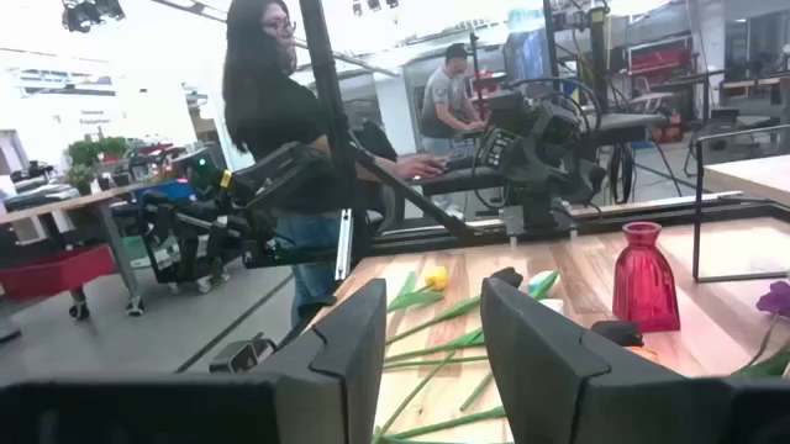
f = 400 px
Depth-wise, along the approach, the stem at (464, 406) lies in front of the fingers by 7.5 inches.
Relative to where the gripper currently aims, the stem at (464, 406) lies 2.0 inches to the right and 9.1 inches down.
